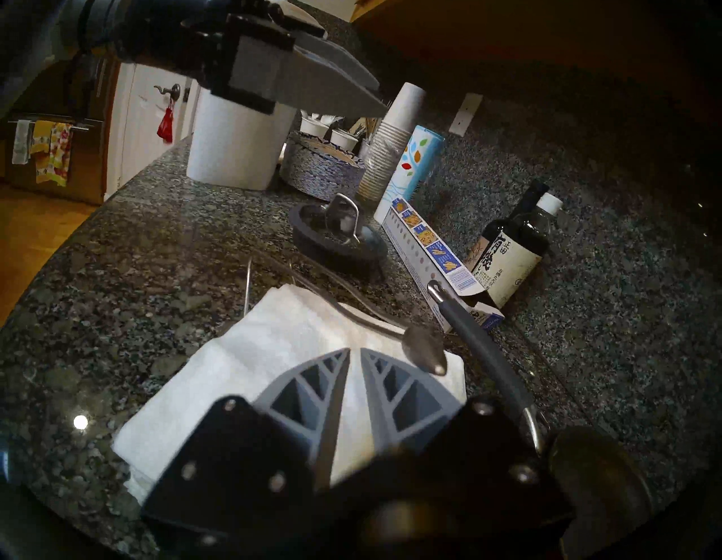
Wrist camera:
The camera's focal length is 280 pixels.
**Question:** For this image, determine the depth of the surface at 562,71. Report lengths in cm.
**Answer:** Around 40.9 centimetres.

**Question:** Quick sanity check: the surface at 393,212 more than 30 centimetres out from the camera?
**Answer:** Yes.

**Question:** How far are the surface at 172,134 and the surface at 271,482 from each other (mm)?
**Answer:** That's roughly 1375 millimetres.

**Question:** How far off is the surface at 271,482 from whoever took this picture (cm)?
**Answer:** The depth is 5.2 centimetres.

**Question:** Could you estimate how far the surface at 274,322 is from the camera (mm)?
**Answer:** Maybe 184 millimetres.

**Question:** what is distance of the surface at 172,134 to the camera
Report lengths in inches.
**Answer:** Around 40.0 inches.

